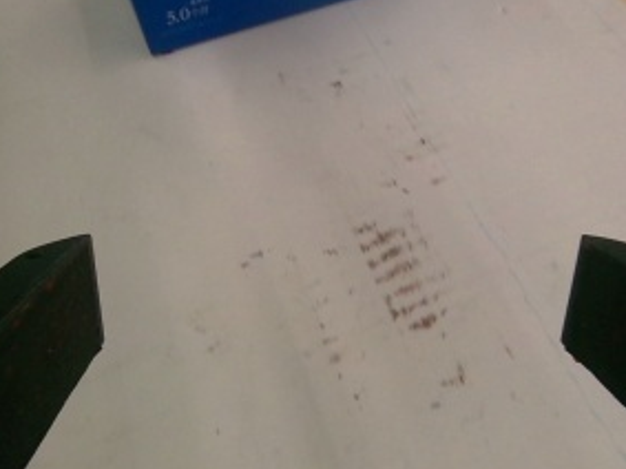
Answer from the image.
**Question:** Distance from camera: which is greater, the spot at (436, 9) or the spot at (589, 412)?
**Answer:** the spot at (436, 9)

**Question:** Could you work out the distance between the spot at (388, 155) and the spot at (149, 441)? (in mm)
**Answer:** 224 mm

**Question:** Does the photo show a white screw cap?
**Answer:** no

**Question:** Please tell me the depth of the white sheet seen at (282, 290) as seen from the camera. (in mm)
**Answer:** 284 mm

